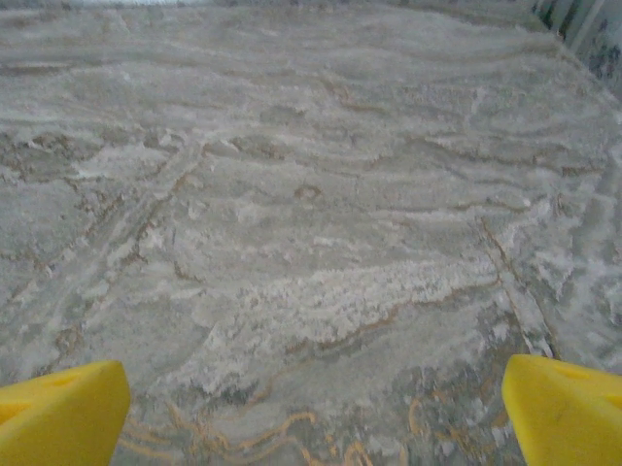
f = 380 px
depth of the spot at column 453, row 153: 240 mm
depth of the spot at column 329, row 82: 292 mm
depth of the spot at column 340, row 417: 145 mm
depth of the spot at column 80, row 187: 220 mm
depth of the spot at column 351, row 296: 177 mm
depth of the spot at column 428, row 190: 220 mm
